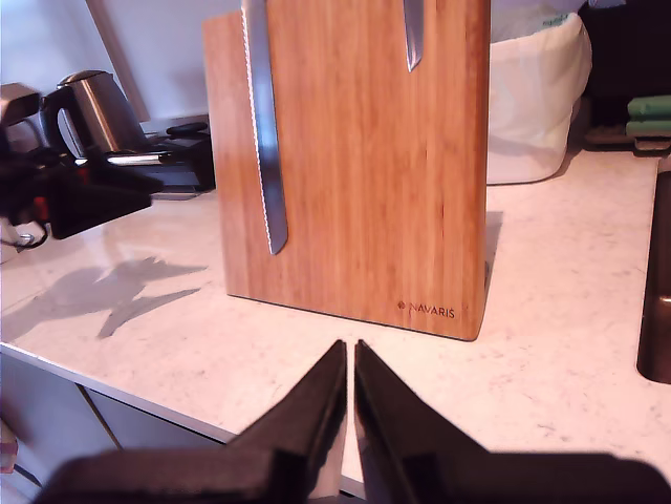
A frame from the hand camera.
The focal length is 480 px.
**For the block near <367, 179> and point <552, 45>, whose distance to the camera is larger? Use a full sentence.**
When the block near <367, 179> and point <552, 45> are compared by camera distance, the farther is point <552, 45>.

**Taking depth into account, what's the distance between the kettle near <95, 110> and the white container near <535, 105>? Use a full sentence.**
The white container near <535, 105> lies at a distance from the kettle near <95, 110> of about 89.8 centimetres.

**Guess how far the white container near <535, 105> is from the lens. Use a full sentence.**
The photo places the white container near <535, 105> at a depth of 53.0 centimetres.

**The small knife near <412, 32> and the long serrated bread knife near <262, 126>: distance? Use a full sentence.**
The actual distance between the small knife near <412, 32> and the long serrated bread knife near <262, 126> is close to 16.2 centimetres.

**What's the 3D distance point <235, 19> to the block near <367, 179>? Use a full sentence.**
Going straight from point <235, 19> to the block near <367, 179> covers 19.7 centimetres.

